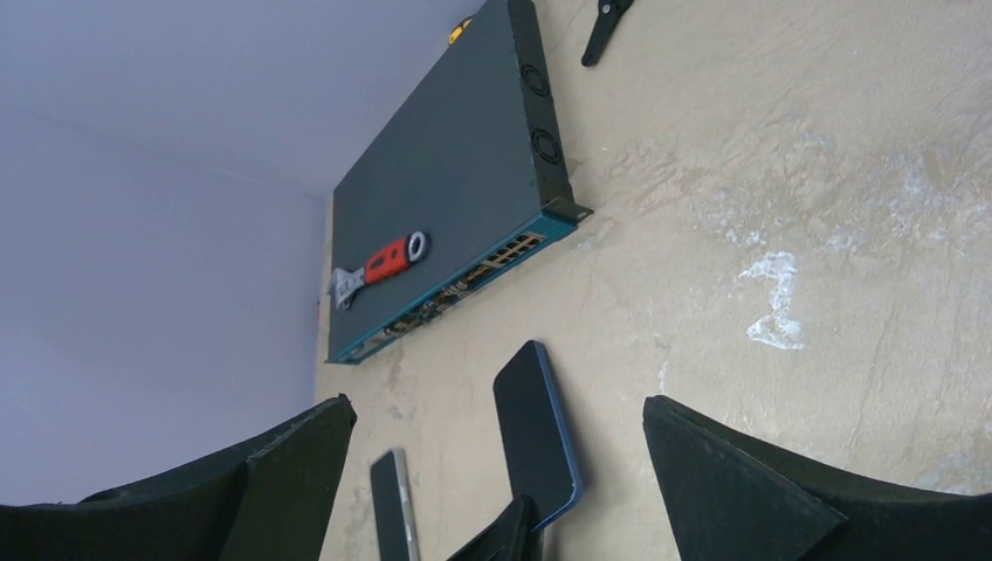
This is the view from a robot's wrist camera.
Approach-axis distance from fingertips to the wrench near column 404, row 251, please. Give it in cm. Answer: Something like 33 cm.
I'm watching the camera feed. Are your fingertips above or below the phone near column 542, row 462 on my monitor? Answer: In the 2D image, the fingertips are above the phone near column 542, row 462.
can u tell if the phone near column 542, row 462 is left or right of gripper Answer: Confirmed: right.
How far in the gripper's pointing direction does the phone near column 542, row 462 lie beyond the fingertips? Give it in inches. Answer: 4 in more.
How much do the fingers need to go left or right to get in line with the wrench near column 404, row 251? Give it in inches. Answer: It's 4 in to the left.
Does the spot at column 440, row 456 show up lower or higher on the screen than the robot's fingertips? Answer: In the image, the spot at column 440, row 456 appears lower than the robot's fingertips.
